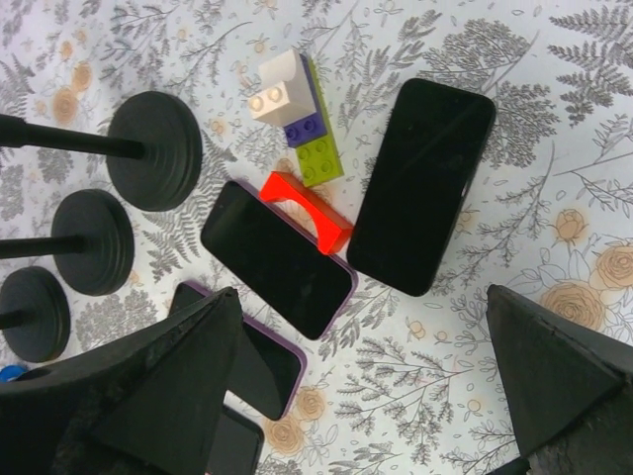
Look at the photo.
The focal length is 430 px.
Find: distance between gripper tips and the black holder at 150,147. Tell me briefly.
My estimate: 32.7 centimeters.
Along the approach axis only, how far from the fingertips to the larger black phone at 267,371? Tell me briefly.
6.9 centimeters or so.
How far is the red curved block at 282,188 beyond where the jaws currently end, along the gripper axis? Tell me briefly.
Estimated 16.1 centimeters.
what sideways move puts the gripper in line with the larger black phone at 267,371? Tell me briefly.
8.4 centimeters left or so.
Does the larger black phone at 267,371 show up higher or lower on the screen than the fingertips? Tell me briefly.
The larger black phone at 267,371 is lower in the camera image.
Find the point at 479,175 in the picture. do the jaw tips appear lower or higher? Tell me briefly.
The jaw tips are lower in the picture.
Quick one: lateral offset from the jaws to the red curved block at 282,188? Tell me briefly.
Approximately 6.4 centimeters left.
